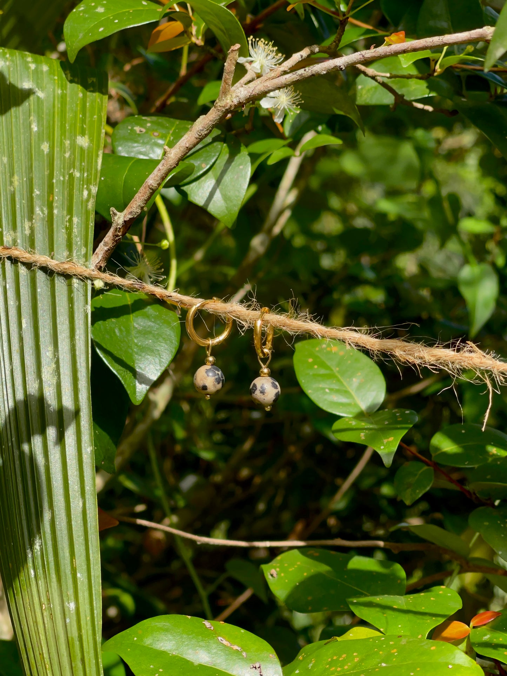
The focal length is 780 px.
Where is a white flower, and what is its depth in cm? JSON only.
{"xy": [261, 56], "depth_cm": 23.2}
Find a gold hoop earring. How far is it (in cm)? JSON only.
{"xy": [264, 380], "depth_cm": 20.4}
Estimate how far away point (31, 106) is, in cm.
21.2
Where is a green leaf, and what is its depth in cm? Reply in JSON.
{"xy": [328, 578], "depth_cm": 23.5}
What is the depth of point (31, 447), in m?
0.204
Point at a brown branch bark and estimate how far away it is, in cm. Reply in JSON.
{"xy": [248, 97], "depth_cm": 19.4}
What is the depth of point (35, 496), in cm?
20.3
